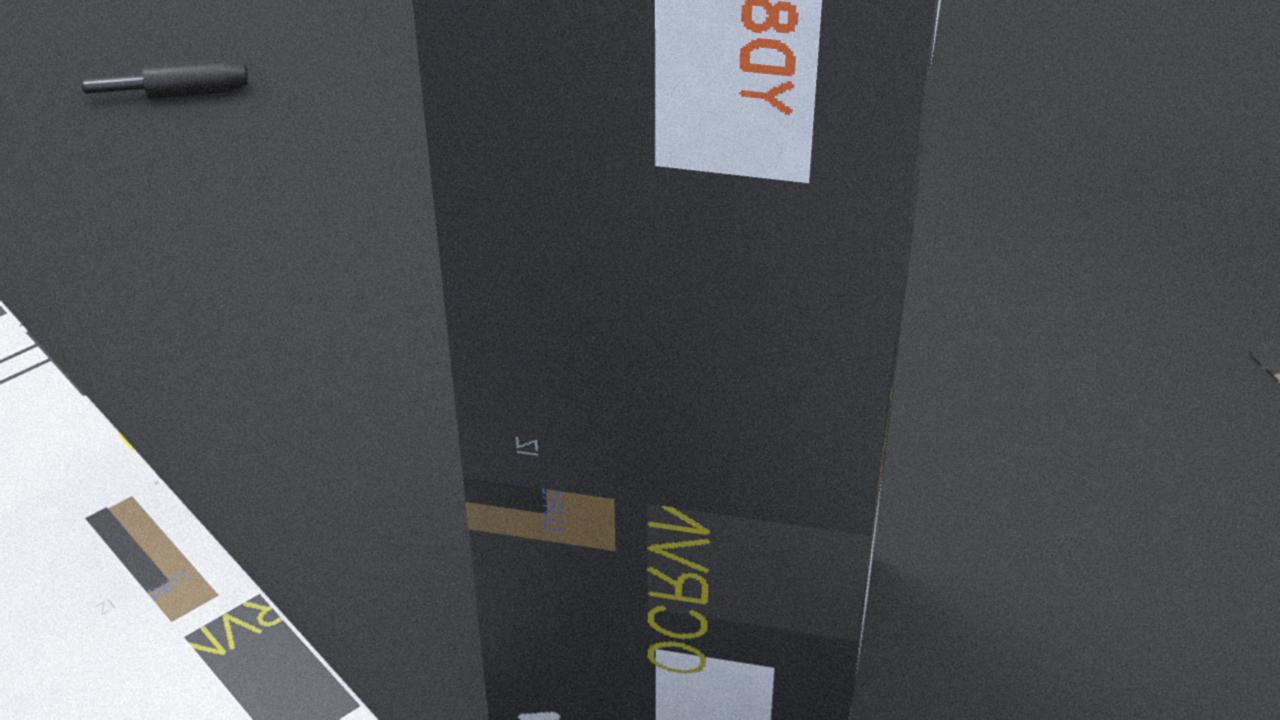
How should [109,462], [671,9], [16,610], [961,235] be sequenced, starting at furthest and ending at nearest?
[961,235] > [109,462] > [16,610] > [671,9]

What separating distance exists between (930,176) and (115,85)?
0.766ft

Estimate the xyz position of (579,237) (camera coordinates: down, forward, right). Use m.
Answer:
(-0.017, 0.237, -0.008)

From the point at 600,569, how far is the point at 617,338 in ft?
0.167

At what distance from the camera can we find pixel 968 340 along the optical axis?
0.412 meters

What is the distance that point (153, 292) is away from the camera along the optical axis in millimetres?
428

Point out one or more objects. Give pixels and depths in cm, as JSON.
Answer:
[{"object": "plug", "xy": [177, 79], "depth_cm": 49.0}]

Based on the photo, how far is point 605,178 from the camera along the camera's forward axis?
0.753 feet

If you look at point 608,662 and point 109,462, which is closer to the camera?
point 608,662

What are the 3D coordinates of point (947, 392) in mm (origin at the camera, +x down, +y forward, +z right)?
(8, 398, 72)

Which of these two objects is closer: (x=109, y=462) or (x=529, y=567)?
(x=529, y=567)

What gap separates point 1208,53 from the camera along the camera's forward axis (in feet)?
1.675

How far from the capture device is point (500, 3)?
0.705ft

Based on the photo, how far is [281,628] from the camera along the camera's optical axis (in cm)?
33.1

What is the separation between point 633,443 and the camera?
0.261 metres

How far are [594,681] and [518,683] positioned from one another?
0.048 ft

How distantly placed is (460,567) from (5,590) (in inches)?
3.57

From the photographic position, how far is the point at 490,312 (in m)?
0.250
